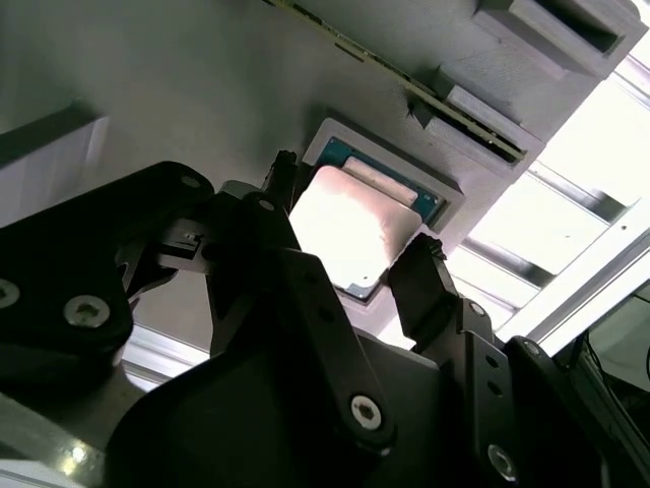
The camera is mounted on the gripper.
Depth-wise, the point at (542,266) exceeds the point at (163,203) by 8.6 cm.
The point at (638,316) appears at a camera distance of 107.3 cm.
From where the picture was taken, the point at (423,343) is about 12.2 cm away.
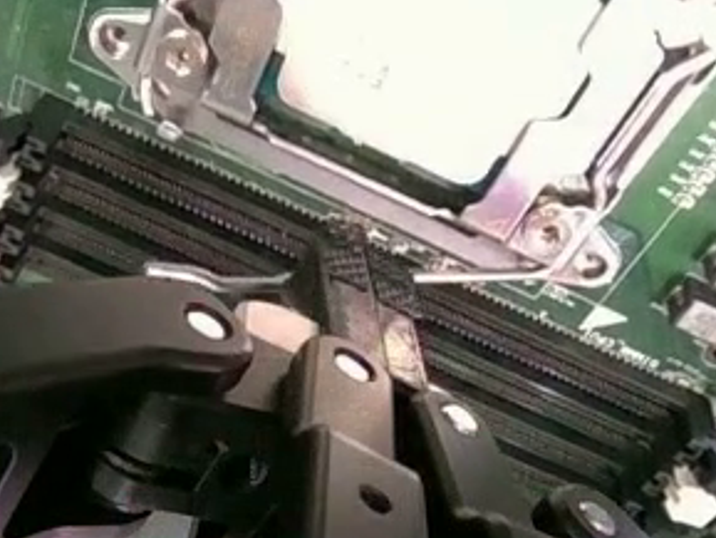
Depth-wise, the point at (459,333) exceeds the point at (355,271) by 4.3 cm.
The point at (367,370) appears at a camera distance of 12.3 cm.
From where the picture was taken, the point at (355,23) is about 15.7 cm away.
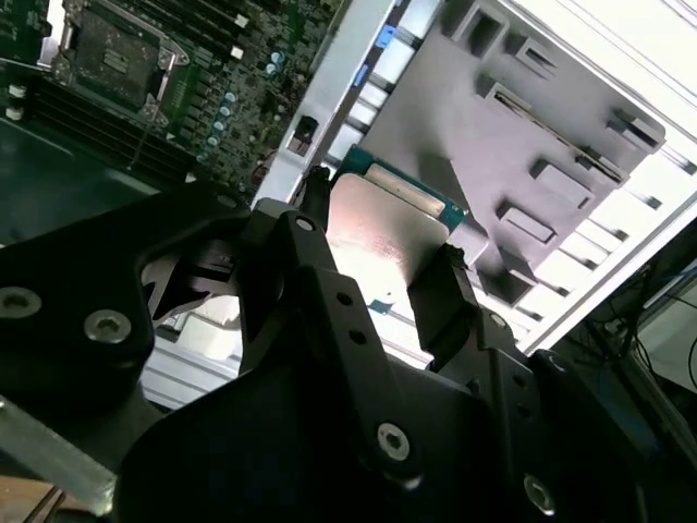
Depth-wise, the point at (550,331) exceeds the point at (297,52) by 15.6 cm.
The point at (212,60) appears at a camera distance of 33.6 cm.
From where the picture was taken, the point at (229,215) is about 10.2 cm away.
